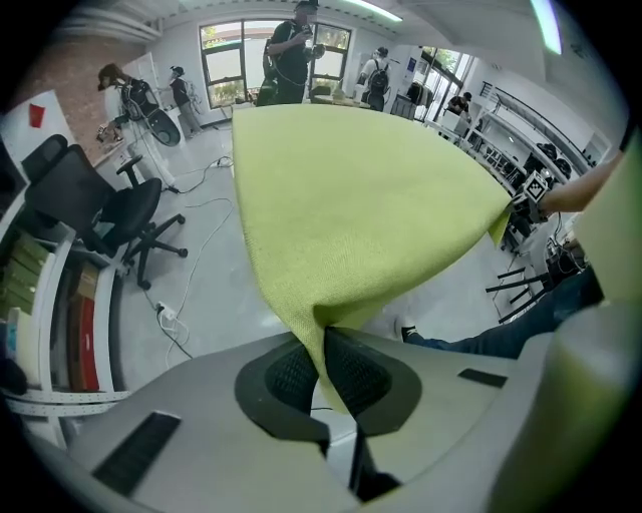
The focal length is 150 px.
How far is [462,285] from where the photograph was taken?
4.628 feet

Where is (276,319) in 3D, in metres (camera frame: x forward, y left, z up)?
(1.123, 0.385, -0.516)

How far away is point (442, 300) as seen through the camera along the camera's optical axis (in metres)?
1.30

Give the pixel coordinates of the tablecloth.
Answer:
(361, 201)

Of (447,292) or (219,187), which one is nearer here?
(447,292)

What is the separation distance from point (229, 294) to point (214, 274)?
0.26 m

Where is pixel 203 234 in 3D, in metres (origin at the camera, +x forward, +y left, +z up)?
(1.399, 1.319, 0.202)

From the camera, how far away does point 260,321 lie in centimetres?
108.7

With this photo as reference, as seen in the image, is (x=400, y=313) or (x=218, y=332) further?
(x=400, y=313)

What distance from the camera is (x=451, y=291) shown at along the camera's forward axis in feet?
4.45

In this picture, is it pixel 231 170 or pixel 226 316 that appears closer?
pixel 226 316

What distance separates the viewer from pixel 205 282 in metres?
1.16

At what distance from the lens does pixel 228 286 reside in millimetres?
1184

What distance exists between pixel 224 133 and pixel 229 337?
481.8 cm

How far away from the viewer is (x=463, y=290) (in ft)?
4.52

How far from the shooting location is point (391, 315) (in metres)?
1.21

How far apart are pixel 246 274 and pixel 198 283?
47.4cm

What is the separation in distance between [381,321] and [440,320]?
67.2 centimetres
